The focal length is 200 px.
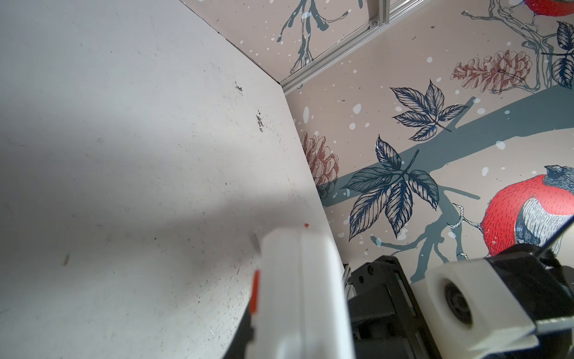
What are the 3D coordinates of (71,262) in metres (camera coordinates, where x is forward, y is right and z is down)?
(0.158, -0.168, 0.064)

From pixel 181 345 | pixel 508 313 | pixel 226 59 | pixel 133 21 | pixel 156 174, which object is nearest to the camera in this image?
pixel 508 313

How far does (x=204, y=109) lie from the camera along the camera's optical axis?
14.17 inches

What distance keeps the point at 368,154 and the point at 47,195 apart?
2.493ft

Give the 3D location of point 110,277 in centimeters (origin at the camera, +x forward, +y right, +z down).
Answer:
(17.4, -15.2, 8.3)

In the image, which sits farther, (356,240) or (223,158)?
(356,240)

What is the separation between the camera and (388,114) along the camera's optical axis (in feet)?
2.30

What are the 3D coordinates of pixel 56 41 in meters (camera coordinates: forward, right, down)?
(0.201, -0.229, -0.125)

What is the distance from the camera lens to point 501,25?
0.57 meters

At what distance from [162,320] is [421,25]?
936mm

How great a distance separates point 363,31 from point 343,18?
10.8 centimetres

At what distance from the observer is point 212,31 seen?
485 millimetres

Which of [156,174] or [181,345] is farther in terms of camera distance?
[156,174]

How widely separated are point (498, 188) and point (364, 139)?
39.1 centimetres

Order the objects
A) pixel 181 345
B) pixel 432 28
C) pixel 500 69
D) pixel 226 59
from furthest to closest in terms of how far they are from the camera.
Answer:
pixel 432 28 > pixel 500 69 > pixel 226 59 > pixel 181 345

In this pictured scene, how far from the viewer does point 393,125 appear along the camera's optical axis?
69.4 centimetres

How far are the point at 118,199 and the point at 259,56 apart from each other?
2.083 feet

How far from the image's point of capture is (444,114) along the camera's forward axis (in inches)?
24.75

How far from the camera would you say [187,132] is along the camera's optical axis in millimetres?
307

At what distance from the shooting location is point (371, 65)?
727mm

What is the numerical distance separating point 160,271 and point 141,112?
0.592 feet

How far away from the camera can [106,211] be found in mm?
188

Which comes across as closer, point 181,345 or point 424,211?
point 181,345
